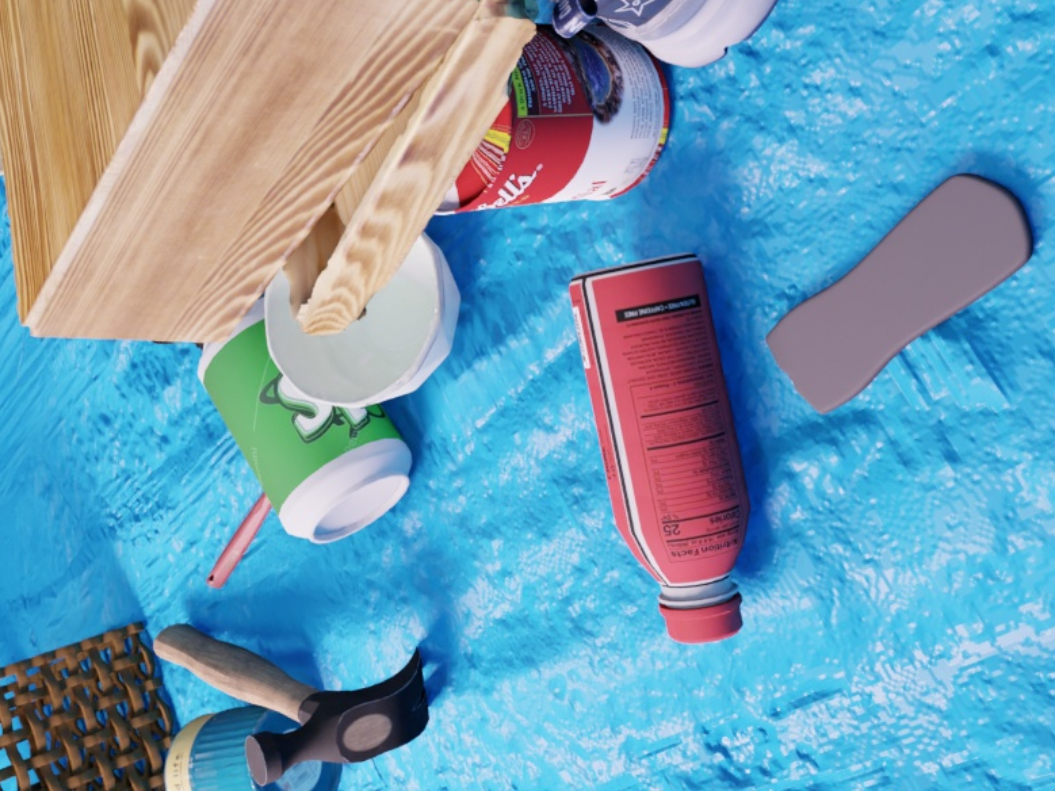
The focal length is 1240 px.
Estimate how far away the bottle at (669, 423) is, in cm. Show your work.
Edge pixels: (632, 263), (709, 642)
Physical size across the line of sight ≈ 18.1 cm
Size in pixels = √((709 − 632)² + (642 − 263)²) = 387 px
Distance = focal length × physical size ÷ size in pixels = 1240 × 18.1 ÷ 387 = 58.0 cm
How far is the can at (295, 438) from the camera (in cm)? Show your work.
Edge pixels: (240, 321), (374, 521)
Physical size across the line of sight ≈ 14.8 cm
Size in pixels = √((374 − 240)² + (521 − 321)²) = 241 px
Distance = focal length × physical size ÷ size in pixels = 1240 × 14.8 ÷ 241 = 76.1 cm
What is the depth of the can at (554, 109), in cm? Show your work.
Edge pixels: (438, 213), (663, 70)
Physical size across the line of sight ≈ 12.5 cm
Size in pixels = √((663 − 438)² + (213 − 70)²) = 267 px
Distance = focal length × physical size ÷ size in pixels = 1240 × 12.5 ÷ 267 = 58.1 cm
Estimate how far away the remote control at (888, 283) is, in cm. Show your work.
Edge pixels: (790, 379), (1015, 197)
Physical size across the line of sight ≈ 12.1 cm
Size in pixels = √((1015 − 790)² + (379 − 197)²) = 289 px
Distance = focal length × physical size ÷ size in pixels = 1240 × 12.1 ÷ 289 = 51.9 cm
